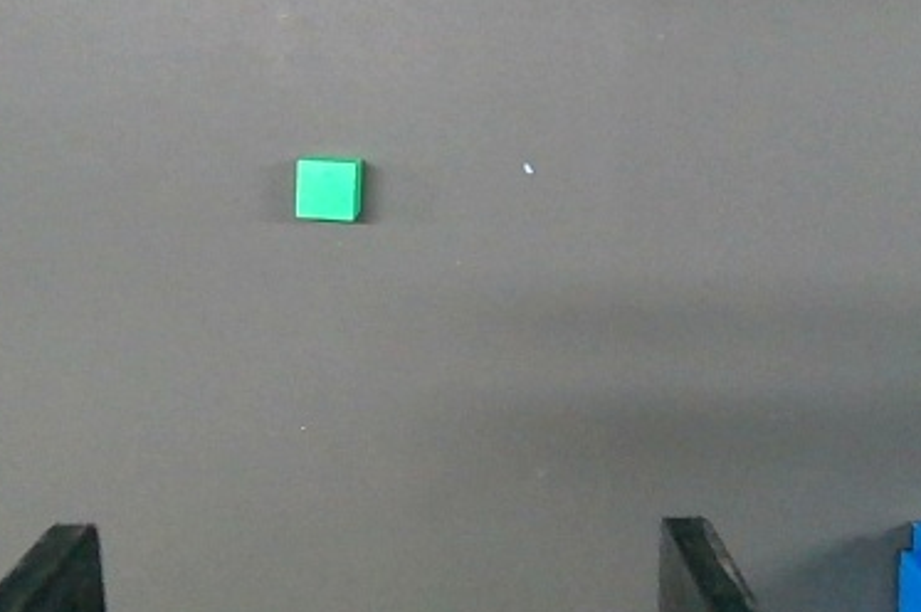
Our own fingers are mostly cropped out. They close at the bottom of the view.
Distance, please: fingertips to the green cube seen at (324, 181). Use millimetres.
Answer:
426
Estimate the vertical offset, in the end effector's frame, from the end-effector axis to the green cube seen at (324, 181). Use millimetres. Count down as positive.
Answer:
-51
